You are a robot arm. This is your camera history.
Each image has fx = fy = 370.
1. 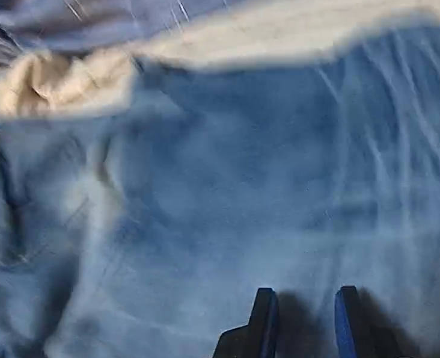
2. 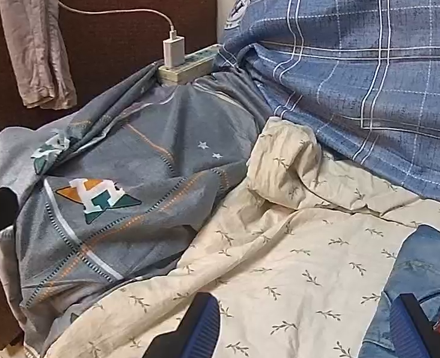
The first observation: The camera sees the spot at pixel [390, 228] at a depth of 0.104 m.
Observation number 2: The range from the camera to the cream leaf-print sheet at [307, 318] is 0.346 m.
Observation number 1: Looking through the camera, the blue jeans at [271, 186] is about 0.144 m away.
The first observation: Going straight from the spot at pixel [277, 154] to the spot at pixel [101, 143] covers 0.113 m.
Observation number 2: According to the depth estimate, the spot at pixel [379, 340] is 0.255 m from the camera.
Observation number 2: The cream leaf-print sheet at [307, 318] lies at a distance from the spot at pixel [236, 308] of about 0.078 m.
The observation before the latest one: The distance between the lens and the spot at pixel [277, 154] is 0.149 m.
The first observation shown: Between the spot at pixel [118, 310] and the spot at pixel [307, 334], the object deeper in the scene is the spot at pixel [118, 310].
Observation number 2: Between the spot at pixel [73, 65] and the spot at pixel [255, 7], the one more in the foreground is the spot at pixel [255, 7].
